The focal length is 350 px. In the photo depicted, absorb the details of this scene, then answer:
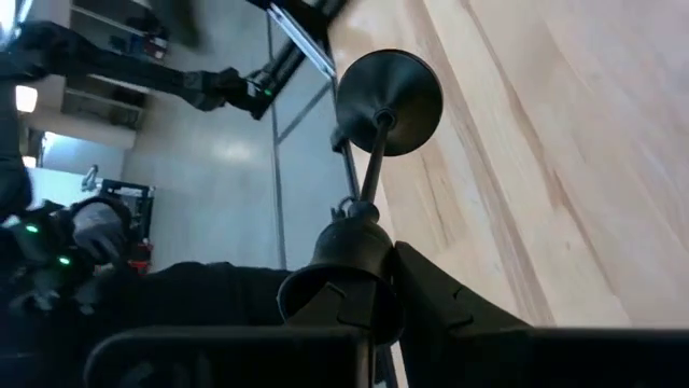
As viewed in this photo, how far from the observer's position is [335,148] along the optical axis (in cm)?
55.6

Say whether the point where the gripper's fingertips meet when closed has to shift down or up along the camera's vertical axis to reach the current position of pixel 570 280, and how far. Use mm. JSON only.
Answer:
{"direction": "down", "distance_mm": 46}

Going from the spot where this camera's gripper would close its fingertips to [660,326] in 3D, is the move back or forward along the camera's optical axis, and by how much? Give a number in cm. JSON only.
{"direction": "forward", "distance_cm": 10.9}

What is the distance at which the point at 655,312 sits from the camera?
22.1 cm

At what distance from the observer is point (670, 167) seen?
0.227m

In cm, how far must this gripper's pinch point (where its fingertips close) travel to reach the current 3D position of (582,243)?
22.5

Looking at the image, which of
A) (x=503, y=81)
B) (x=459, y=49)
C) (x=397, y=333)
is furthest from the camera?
(x=459, y=49)

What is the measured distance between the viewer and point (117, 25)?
447.8cm

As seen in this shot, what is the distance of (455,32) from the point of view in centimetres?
39.5

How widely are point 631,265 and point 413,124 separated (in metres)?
0.183

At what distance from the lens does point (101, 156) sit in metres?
4.683

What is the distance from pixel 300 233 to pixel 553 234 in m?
2.018

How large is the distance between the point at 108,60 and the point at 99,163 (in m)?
5.050

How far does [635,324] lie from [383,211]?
268 millimetres

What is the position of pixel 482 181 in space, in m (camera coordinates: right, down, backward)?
(0.132, -0.014, -0.337)

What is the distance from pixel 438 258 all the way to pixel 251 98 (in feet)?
1.990

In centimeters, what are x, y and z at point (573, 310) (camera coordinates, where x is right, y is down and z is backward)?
(16.9, 8.6, -25.7)

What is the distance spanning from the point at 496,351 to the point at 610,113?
0.294 meters

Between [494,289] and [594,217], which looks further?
[494,289]

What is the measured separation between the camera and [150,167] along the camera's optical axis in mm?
5550

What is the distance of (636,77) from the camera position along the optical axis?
0.820 feet

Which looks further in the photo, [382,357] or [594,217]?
[382,357]

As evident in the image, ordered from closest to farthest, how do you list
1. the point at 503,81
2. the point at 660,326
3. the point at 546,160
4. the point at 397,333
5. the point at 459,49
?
the point at 397,333, the point at 660,326, the point at 546,160, the point at 503,81, the point at 459,49

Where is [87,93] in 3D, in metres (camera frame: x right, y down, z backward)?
(-3.526, -1.394, -4.666)

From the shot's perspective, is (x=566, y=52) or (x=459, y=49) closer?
(x=566, y=52)

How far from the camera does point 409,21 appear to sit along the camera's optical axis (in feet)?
1.526

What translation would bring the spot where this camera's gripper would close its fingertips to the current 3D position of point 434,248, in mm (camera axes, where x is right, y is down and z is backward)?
(82, 37, -261)
